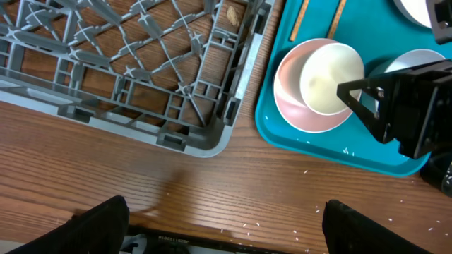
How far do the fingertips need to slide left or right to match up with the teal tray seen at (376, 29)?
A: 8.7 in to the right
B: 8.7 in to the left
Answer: A
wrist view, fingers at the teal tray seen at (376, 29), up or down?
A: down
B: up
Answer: B
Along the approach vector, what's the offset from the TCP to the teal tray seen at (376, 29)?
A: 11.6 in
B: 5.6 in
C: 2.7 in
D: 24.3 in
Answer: A
